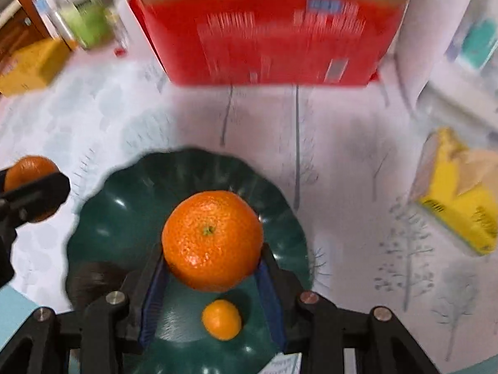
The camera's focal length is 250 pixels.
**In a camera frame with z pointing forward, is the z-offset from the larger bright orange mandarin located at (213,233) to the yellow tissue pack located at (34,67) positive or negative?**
positive

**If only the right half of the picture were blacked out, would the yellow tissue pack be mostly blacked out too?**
no

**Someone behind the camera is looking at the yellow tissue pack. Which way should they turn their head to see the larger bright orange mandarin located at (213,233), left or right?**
right

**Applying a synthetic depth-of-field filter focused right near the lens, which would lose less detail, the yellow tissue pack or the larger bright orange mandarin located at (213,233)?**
the larger bright orange mandarin

